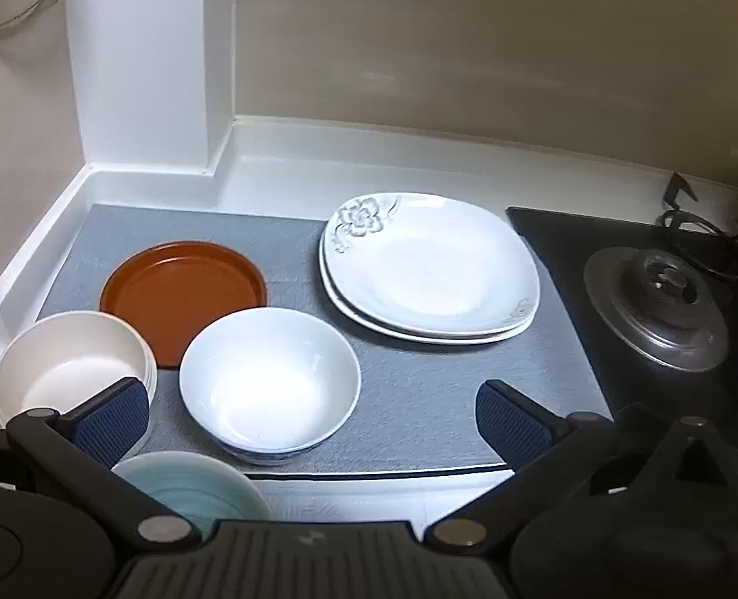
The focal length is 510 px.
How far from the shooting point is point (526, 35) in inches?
21.95

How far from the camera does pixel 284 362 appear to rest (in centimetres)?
35.8

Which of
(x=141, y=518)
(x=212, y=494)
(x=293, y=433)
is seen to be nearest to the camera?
(x=141, y=518)

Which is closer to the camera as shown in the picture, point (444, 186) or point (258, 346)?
point (258, 346)

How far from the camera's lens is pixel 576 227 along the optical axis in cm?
61.6

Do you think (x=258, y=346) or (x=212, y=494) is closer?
(x=212, y=494)

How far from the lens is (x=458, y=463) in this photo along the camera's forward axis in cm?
34.8

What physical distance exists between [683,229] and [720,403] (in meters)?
0.347

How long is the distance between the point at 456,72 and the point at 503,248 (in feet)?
0.855

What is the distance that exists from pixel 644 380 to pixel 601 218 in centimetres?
29.7

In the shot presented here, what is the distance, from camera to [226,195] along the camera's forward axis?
0.584 metres

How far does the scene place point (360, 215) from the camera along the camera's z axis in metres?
0.515

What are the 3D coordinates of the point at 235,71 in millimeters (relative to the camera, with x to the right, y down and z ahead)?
(-172, -297, 582)

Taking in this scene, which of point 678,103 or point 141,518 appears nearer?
point 141,518

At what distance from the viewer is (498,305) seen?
453 millimetres

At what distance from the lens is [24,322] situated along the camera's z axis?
1.243 feet

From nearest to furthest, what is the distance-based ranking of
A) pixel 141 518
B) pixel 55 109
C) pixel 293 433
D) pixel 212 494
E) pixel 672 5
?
pixel 141 518 → pixel 212 494 → pixel 293 433 → pixel 55 109 → pixel 672 5

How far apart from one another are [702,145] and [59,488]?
899 mm

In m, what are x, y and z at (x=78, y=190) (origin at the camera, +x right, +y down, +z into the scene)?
(-0.320, -0.116, 0.471)

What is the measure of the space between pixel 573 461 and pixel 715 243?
2.507ft

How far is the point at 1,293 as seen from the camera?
34.4 centimetres

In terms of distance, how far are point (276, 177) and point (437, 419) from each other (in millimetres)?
396

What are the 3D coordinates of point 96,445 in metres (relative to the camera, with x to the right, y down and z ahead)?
(-0.058, 0.033, 0.093)
